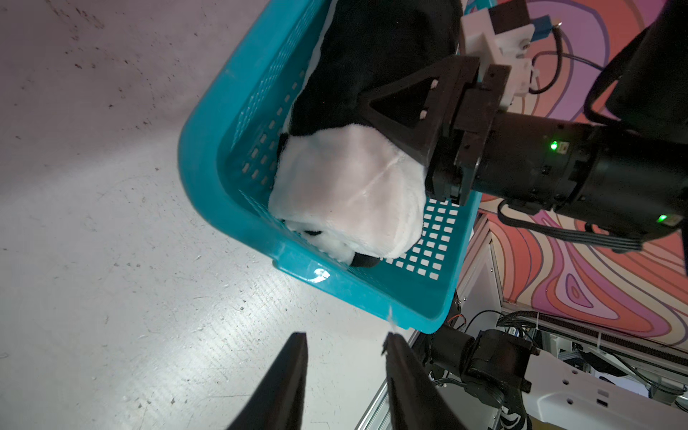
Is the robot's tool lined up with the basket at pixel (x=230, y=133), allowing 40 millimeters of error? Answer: no
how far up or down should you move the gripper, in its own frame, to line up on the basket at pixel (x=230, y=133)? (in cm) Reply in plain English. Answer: The up/down move of the end effector in its own frame that lines it up with the basket at pixel (x=230, y=133) is 6.7 centimeters up.
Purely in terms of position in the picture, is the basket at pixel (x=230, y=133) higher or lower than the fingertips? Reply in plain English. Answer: The basket at pixel (x=230, y=133) is higher in the picture.
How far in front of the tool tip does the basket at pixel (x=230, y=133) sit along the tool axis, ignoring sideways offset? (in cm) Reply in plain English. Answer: To be level with the basket at pixel (x=230, y=133), the gripper must still advance 5.6 centimeters.
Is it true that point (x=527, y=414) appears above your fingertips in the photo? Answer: No.
